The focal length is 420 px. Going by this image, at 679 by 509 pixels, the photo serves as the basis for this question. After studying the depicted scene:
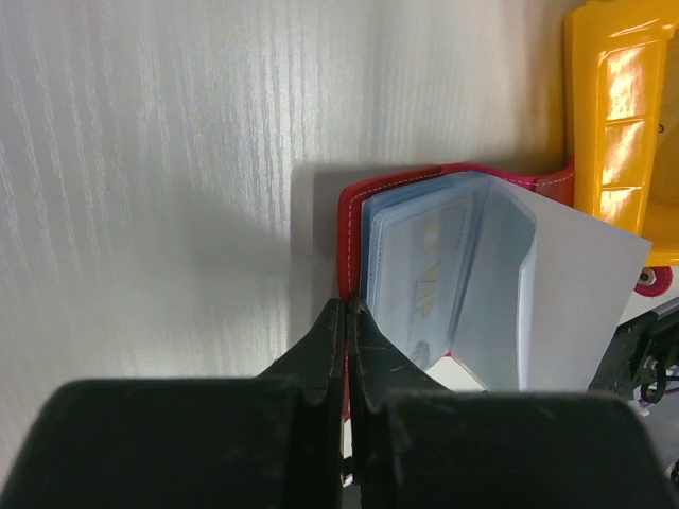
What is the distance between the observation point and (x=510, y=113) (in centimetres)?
17.6

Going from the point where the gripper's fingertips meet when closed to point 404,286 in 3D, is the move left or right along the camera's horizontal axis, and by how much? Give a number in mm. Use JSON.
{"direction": "right", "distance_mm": 21}

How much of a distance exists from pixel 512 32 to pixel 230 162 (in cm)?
12.0

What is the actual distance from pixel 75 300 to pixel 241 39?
86mm

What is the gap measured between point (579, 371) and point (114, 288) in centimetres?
16.0

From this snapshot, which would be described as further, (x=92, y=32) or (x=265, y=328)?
(x=265, y=328)

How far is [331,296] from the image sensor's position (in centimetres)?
16.6

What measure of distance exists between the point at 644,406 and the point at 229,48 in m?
0.56

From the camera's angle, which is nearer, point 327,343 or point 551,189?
point 327,343

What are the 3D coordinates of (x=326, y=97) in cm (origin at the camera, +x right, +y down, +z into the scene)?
(-0.6, -5.0, 13.0)

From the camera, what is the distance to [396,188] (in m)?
0.15

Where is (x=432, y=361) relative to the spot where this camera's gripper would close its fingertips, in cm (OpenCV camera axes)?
(3.8, 2.9, 3.7)

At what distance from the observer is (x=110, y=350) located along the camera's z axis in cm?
12.8

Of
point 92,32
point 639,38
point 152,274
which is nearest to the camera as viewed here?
point 92,32

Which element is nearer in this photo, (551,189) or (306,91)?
(306,91)

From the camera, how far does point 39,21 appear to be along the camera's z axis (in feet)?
0.29

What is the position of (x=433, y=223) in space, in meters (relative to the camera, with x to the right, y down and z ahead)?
(0.032, -0.011, 0.149)

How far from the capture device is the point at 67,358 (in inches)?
4.79

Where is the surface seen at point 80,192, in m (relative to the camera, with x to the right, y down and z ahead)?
(-0.069, -0.016, 0.106)

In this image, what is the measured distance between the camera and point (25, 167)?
98 mm

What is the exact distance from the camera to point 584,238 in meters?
0.14

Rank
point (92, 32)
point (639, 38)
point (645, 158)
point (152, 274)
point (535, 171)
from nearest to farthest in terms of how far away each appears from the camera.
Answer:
1. point (92, 32)
2. point (152, 274)
3. point (639, 38)
4. point (645, 158)
5. point (535, 171)

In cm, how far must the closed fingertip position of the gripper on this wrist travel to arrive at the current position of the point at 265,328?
3.2

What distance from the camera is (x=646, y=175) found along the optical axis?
7.00 inches

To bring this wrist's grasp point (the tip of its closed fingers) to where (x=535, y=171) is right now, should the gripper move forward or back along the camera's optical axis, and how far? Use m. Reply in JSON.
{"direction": "forward", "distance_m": 0.052}

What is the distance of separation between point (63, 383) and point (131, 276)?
39mm

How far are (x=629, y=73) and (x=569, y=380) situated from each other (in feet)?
0.39
